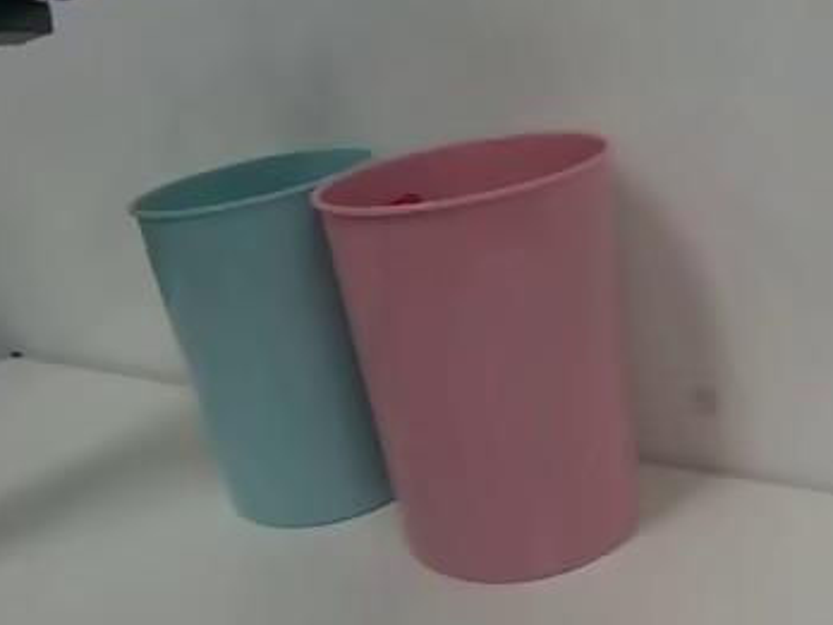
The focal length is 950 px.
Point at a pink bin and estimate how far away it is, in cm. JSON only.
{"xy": [484, 319], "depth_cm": 46.0}
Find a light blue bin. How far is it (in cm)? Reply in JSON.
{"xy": [245, 276], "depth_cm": 54.9}
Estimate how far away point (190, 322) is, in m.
0.579
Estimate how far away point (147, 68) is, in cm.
76.9
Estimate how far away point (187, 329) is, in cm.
58.6
